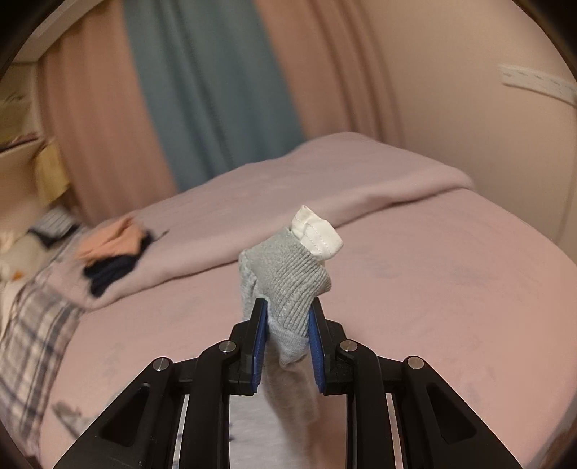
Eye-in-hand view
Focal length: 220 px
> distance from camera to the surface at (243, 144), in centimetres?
123.3
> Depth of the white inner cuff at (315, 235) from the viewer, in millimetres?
123
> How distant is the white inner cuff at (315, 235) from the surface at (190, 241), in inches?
24.1
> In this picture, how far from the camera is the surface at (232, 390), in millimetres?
63
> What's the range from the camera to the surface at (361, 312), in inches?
14.1
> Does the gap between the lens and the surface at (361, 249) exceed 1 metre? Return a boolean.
false
